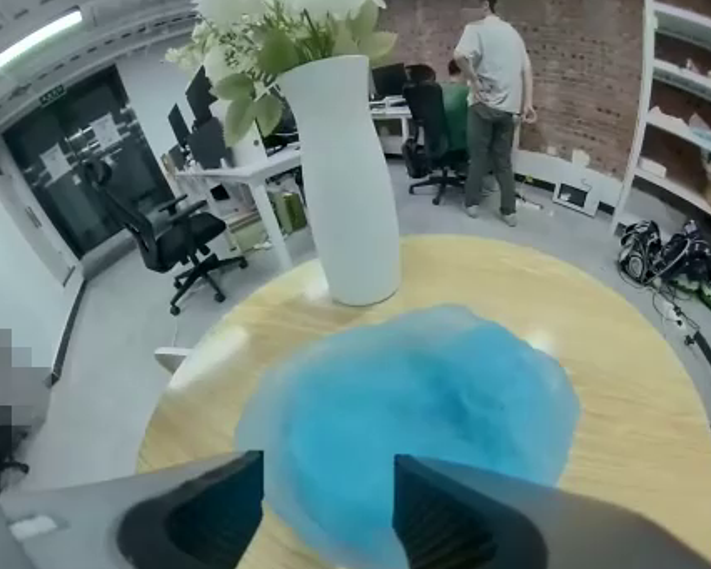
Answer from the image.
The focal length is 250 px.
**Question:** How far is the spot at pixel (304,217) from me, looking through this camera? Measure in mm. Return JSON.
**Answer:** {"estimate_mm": 2240}

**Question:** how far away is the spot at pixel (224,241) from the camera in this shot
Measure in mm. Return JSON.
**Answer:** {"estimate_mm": 2295}

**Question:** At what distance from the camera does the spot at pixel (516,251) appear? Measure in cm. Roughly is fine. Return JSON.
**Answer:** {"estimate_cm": 33}

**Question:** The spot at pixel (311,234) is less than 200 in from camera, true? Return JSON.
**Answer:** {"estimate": true}

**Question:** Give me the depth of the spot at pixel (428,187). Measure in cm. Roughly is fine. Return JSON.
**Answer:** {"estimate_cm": 266}

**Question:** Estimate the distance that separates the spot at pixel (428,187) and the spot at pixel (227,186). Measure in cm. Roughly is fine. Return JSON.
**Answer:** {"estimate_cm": 196}

